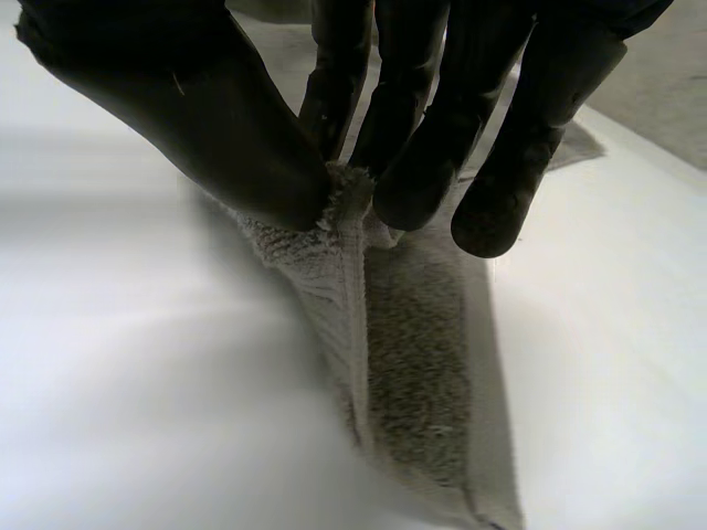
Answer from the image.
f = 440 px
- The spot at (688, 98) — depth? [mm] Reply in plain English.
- Close to 640 millimetres.
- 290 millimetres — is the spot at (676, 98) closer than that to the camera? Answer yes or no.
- no
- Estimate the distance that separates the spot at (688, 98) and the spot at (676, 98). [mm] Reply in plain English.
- 16 millimetres or so.
